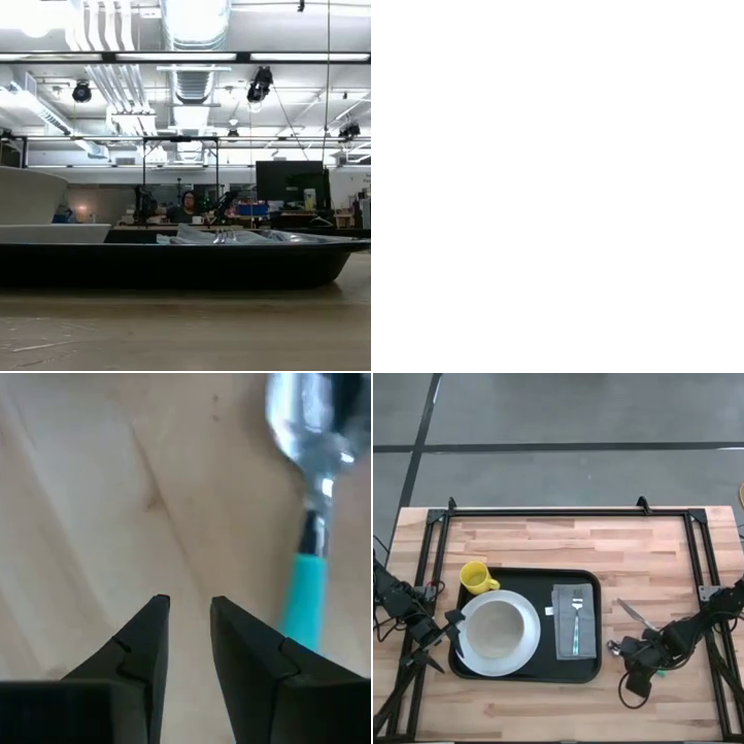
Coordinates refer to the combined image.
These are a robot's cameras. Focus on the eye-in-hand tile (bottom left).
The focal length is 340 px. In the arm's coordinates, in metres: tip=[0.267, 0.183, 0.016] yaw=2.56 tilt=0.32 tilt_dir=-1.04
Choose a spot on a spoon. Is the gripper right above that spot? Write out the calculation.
Spoon: pixel (321, 508)
Where the gripper would land: (209, 590)
Offset right in the picture ≈ 0.038 m
Offset up in the picture ≈ 0.033 m
Picture right, in the arm's axes = (cos(yaw), sin(yaw)) = (cos(2.56), sin(2.56)) = (-0.836, 0.549)
Picture up, in the arm's axes = (-sin(yaw), cos(yaw)) = (-0.549, -0.836)
Move = offset right * picture right + offset up * picture up = 0.038 * (-0.836, 0.549) + 0.033 * (-0.549, -0.836) = (-0.050, -0.007) m
Target = tip + move = (0.267, 0.183) + (-0.050, -0.007) = (0.217, 0.176) m
Length of the move = sqrt((-0.050)^2 + (-0.007)^2) = 0.050 m
Lined up (within 0.02 m)? 0.050 >= 0.02, so no
